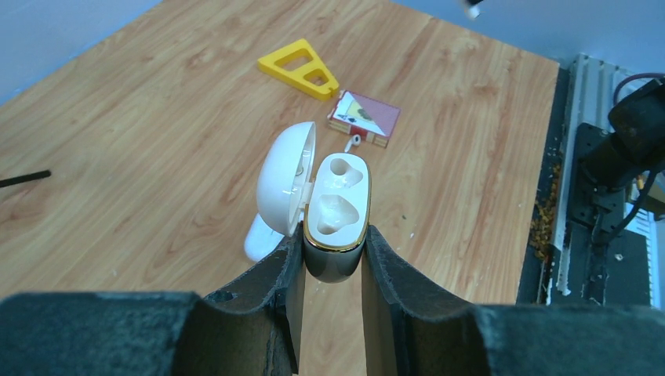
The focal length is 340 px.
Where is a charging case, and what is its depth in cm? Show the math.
Location: (331, 197)
Endpoints: (264, 161), (364, 237)
Apparent size = sqrt((364 - 264)**2 + (237 - 161)**2) = 126 px
Physical size ~ 4.2 cm
Depth = focal length * physical size / apparent size = 340 * 4.2 / 126 = 11.3 cm
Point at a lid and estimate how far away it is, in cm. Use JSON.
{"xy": [285, 175], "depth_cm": 10.9}
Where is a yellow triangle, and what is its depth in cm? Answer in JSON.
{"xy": [312, 72], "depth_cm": 53.7}
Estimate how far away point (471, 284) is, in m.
0.39
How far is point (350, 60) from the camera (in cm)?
58.0
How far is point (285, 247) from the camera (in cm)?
11.4
